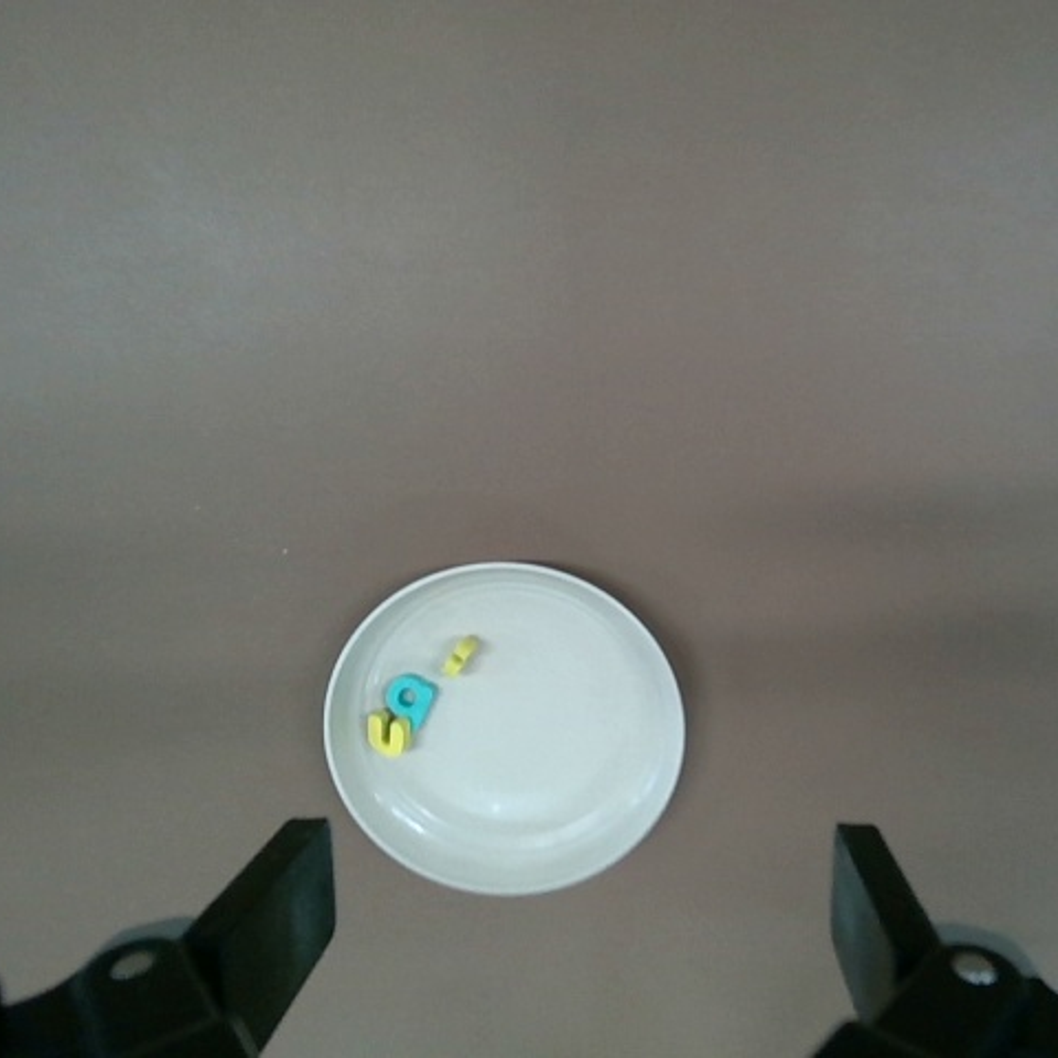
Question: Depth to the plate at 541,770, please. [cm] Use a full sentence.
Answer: From the viewpoint of this photo, the plate at 541,770 is 50.1 centimetres away.

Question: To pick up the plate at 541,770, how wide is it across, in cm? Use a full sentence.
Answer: The plate at 541,770 measures 19.8 centimetres across.

